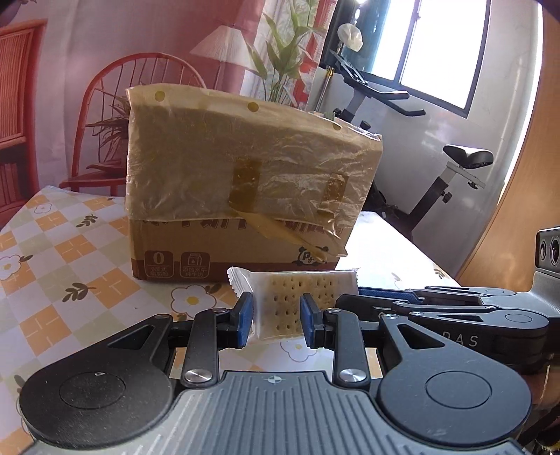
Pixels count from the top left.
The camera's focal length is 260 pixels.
| d(the chair @ <104, 176>, the surface at <195, 43>) | 0.46 m |
| box in frame | yes |
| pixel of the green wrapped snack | not in frame |
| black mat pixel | not in the image |
| distance the surface at <442, 257> to the surface at <143, 49> | 1.53 m |
| farther one between the surface at <96, 348> and the surface at <81, 166> | the surface at <81, 166> |
| table visible | yes |
| the exercise bike camera range | 0.86 m |
